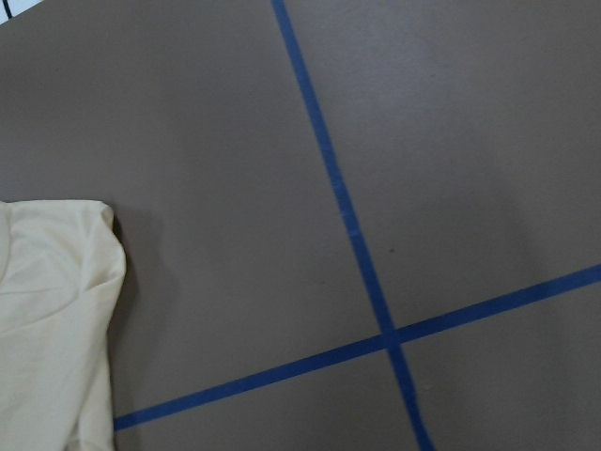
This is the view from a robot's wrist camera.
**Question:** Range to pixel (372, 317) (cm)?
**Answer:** 30

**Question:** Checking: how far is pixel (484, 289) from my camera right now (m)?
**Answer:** 0.29

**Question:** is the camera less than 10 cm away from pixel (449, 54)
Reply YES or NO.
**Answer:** NO

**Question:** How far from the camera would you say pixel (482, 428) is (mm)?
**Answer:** 278

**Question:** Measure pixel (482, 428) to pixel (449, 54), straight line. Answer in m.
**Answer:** 0.26

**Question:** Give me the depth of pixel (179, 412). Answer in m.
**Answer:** 0.33

